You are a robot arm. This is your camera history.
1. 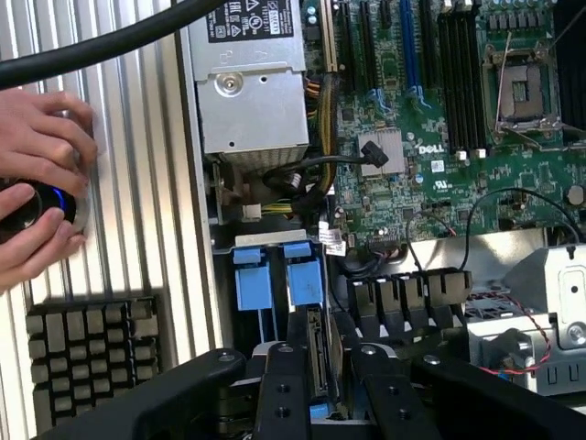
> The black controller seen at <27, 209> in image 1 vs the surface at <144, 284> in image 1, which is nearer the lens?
The black controller seen at <27, 209> in image 1
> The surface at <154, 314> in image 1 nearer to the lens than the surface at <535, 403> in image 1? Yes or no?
No
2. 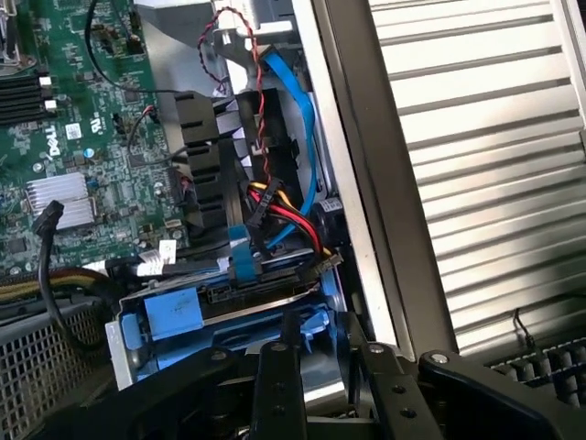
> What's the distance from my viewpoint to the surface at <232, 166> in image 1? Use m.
Around 0.253 metres
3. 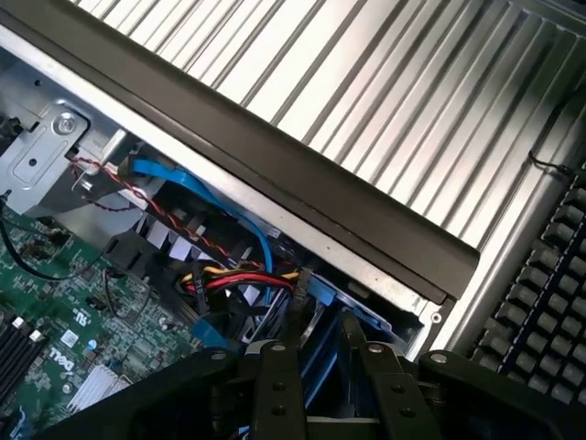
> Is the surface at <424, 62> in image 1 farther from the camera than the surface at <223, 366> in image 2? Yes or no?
Yes
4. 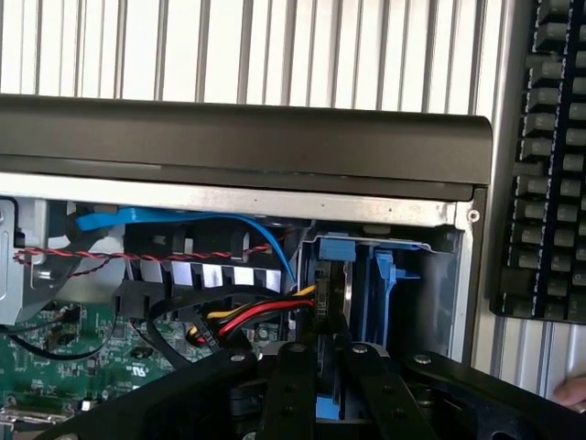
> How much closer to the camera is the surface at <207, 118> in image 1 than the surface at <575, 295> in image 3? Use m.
0.093 metres
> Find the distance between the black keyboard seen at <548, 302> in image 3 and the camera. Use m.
Around 0.302 metres
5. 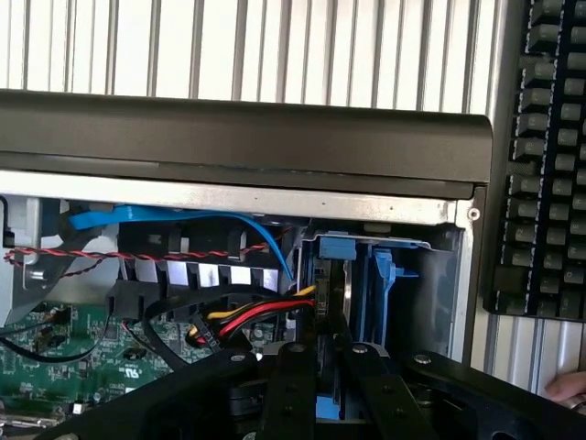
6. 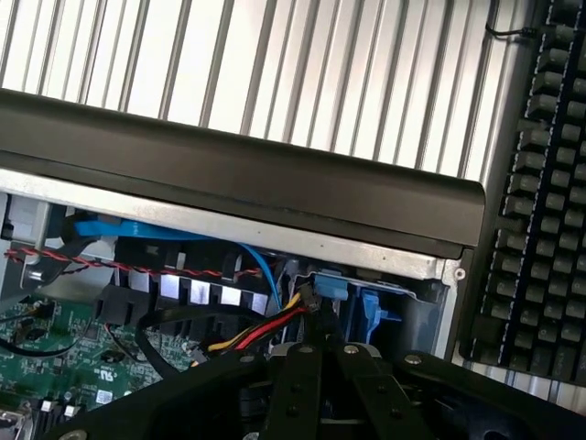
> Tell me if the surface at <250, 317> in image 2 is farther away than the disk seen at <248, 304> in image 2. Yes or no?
Yes
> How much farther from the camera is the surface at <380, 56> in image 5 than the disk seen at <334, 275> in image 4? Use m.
0.148 metres
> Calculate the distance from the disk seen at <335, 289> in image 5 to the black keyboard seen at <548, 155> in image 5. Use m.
Around 0.228 metres
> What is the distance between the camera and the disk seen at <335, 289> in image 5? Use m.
Around 0.170 metres
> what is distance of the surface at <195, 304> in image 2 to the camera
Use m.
Around 0.188 metres
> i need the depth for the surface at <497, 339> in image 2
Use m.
Around 0.386 metres
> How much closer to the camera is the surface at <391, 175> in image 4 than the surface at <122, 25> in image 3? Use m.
0.265 metres
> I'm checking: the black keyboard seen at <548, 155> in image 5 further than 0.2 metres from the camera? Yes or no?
Yes
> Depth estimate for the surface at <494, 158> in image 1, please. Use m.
Around 0.376 metres
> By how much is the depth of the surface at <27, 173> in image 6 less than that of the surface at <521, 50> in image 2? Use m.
0.262 metres
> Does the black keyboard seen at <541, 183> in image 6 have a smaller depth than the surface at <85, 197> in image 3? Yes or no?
No
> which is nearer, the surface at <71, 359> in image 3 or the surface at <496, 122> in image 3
The surface at <71, 359> in image 3
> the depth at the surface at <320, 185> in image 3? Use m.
Around 0.186 metres
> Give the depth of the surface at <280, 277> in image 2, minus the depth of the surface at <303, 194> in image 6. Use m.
0.041 metres
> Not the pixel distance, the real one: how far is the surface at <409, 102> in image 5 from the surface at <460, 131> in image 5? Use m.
Around 0.188 metres
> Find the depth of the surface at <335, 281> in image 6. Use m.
Around 0.175 metres
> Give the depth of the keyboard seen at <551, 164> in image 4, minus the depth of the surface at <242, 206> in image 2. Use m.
0.111 metres
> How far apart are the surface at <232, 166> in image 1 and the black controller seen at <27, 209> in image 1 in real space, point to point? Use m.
Around 0.209 metres
